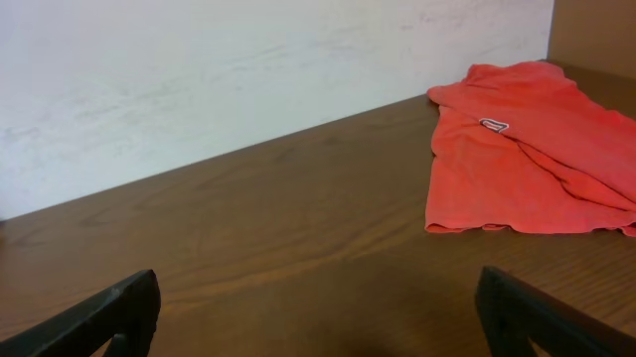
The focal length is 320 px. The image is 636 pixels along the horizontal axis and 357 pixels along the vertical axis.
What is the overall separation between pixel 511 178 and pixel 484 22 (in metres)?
0.349

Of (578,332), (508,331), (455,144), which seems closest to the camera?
(578,332)

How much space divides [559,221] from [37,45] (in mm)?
695

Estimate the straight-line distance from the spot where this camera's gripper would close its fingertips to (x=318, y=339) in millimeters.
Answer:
189

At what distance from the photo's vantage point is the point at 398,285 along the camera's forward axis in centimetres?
28.2

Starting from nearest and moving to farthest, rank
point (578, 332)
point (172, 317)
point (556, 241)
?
point (578, 332)
point (556, 241)
point (172, 317)

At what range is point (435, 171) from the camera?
0.410m

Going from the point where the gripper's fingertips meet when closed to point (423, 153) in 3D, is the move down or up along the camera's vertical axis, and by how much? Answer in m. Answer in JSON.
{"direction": "up", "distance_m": 0.068}

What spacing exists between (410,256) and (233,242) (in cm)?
20.6

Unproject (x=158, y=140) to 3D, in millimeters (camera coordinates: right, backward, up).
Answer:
(-274, -562, 65)

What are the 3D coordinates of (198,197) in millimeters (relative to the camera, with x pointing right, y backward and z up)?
(-180, -496, -32)

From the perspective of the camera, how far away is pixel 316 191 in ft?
1.429

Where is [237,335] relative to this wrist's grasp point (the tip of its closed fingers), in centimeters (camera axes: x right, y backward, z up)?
(-6.7, -18.3, -10.3)

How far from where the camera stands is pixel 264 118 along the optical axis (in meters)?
0.574

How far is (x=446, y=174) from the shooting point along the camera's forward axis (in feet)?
1.306

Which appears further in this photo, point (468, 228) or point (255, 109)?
point (255, 109)

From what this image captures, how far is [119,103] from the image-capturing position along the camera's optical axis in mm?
522

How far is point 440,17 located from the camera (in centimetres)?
54.6

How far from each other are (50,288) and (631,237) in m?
0.612

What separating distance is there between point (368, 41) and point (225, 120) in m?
0.280

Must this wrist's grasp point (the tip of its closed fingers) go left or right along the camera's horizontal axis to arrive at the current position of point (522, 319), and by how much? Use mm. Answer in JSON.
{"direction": "right", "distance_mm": 49}

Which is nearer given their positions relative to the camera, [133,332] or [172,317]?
[133,332]

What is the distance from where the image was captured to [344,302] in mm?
280

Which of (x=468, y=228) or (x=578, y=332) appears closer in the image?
(x=578, y=332)

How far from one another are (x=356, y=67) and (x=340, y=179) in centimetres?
22.8

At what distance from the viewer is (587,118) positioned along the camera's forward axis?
0.415 meters

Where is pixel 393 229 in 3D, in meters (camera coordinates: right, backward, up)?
(0.083, -0.342, -0.056)
